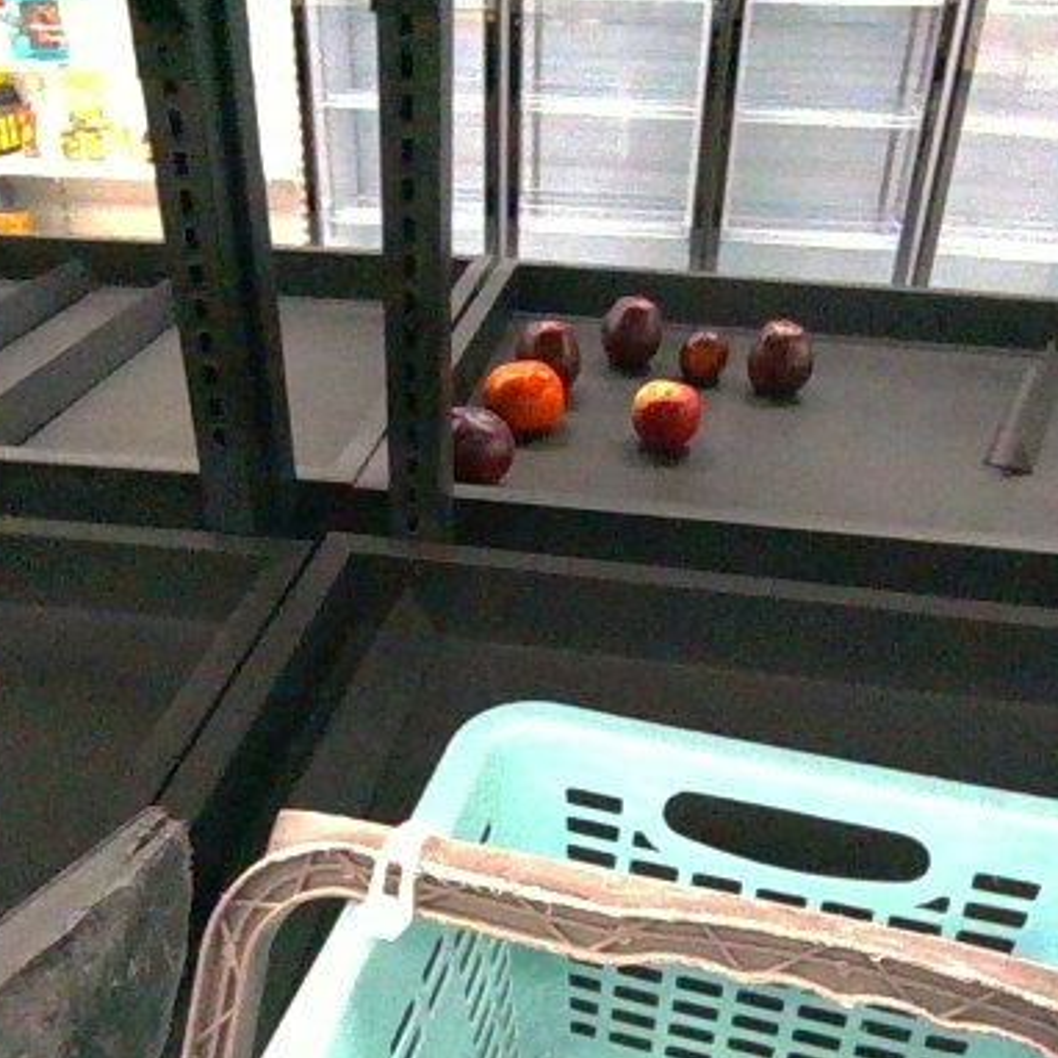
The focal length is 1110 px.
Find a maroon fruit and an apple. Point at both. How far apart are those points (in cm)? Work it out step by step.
Maroon fruit: at (483, 444), depth ≈ 104.3 cm
Apple: at (671, 419), depth ≈ 122.1 cm
Difference in the image plane ≈ 20.7 cm
Depth difference = 122.1 - 104.3 = 17.8 cm
Straight-line distance = √(difference in the image plane² + depth difference²) = √(20.7² + 17.8²) = 27.3 cm
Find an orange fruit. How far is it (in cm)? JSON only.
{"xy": [527, 394], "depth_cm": 118.2}
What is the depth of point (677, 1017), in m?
0.53
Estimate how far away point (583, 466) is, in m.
1.19
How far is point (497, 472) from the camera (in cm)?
106.7
